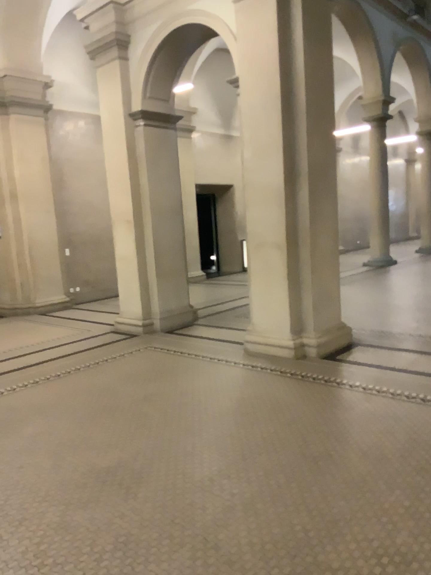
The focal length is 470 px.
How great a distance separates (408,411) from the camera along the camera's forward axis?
3.63m

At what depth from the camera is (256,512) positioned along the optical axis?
98.2 inches

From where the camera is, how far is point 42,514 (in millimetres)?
2605

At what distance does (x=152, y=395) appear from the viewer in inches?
170

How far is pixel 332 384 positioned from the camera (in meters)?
4.36

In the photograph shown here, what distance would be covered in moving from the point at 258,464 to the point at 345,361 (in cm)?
222

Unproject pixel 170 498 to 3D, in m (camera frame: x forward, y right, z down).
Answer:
(2.67, -0.25, 1.24)

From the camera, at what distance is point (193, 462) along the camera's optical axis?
10.0 ft

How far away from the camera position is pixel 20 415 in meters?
4.01

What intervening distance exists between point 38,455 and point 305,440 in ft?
6.15

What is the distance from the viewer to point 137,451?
128 inches

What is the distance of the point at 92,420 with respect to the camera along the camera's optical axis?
3832 millimetres

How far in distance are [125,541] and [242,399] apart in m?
1.90

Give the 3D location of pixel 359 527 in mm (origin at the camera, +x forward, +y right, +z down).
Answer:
(2316, 715, 1219)

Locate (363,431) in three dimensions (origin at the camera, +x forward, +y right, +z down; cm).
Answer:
(332, 106, 106)
